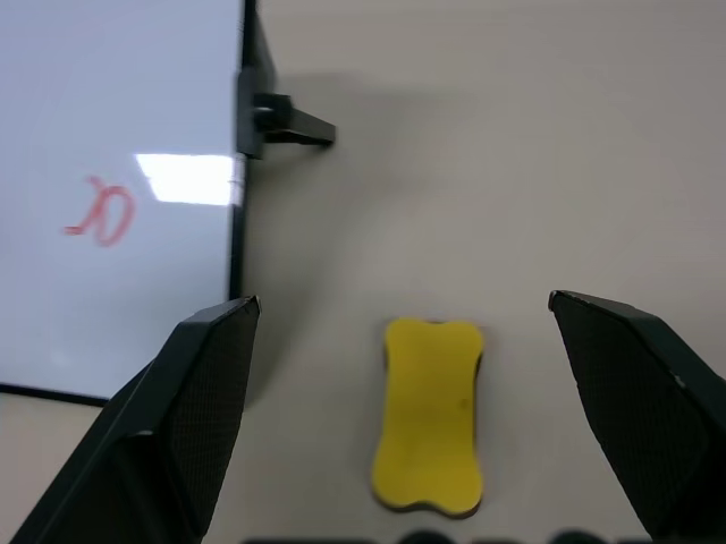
How do pixel (167, 377) and pixel (347, 356) compare, which is closer to the camera? Format: JSON
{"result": "pixel (167, 377)"}

How do pixel (152, 510) and pixel (370, 297) compare, which is closer to the camera? Format: JSON
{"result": "pixel (152, 510)"}

How do pixel (81, 466) and pixel (469, 398) compare, which is closer to the camera? Format: JSON
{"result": "pixel (81, 466)"}

Is pixel (348, 424) less than 10 cm from the camera? Format: JSON
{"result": false}

I need to know: is the yellow eraser near (432, 413) over 40 cm from the camera? Format: JSON
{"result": false}

Tell me how far it is between the yellow eraser near (432, 413) and pixel (81, 466). (Unit: centimetres) Format: JSON
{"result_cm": 13.9}

